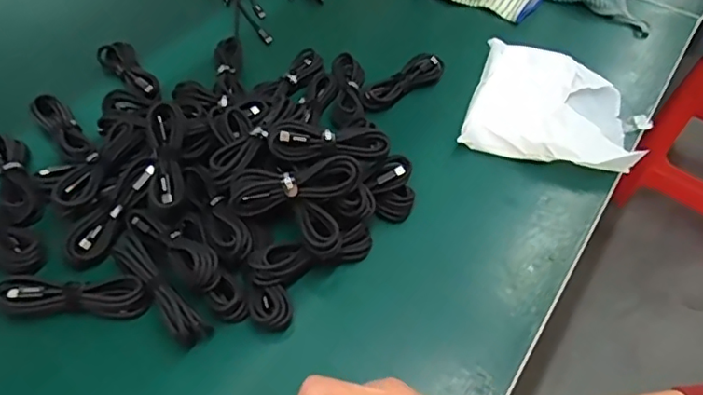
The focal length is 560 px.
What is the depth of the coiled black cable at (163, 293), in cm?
44.6
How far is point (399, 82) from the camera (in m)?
0.624
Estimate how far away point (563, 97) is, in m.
0.608
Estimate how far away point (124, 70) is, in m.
0.610
